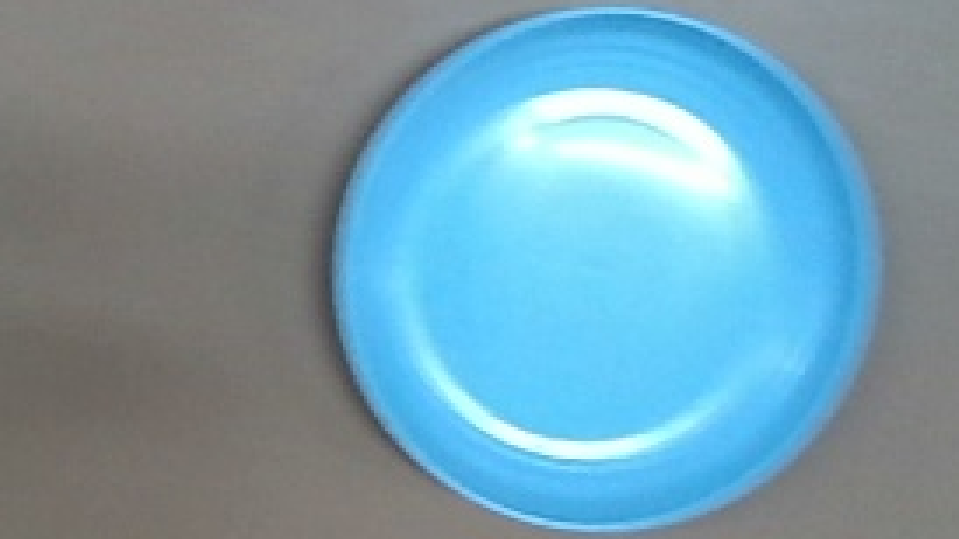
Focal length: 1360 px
### Could you tell me the width of the blue plate, in centimetres?
20.1 centimeters

